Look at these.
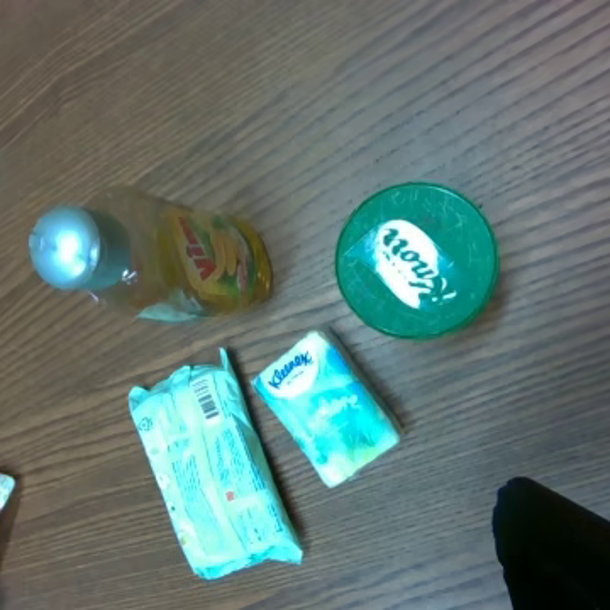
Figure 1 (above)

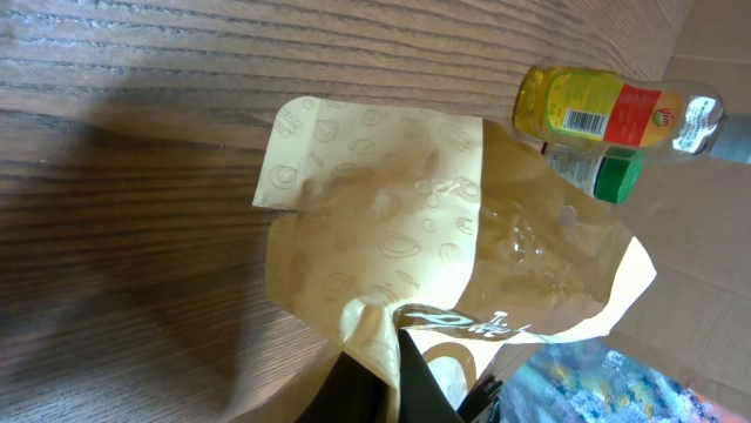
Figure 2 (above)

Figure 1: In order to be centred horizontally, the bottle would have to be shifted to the right.
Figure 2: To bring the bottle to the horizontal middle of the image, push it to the left.
